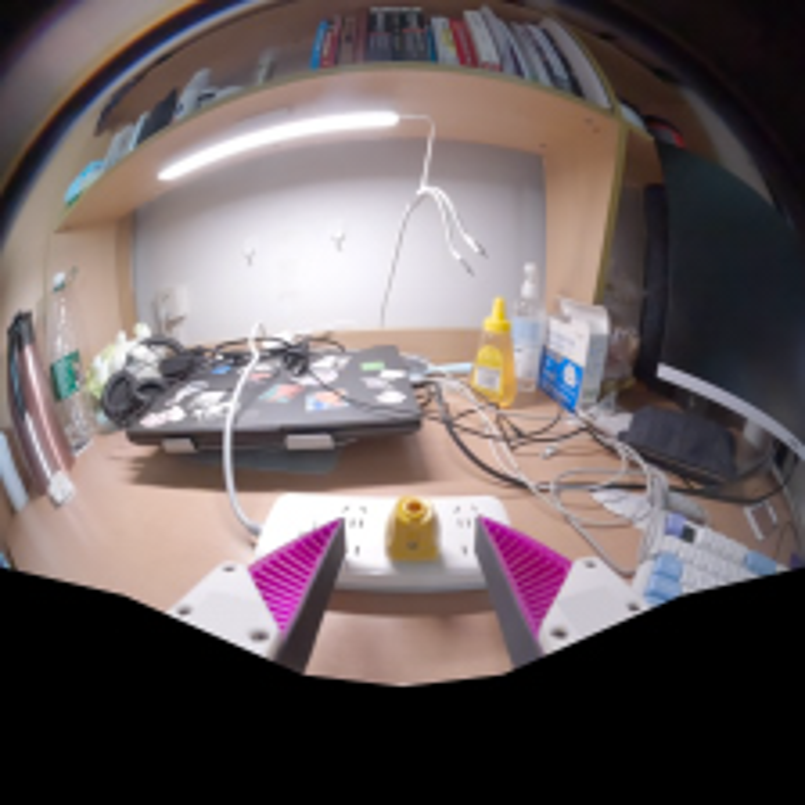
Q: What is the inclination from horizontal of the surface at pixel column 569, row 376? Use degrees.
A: 90
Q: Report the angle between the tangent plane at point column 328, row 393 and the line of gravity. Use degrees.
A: 87
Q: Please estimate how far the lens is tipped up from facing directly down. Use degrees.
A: 64
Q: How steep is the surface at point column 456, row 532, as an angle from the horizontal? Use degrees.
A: 0
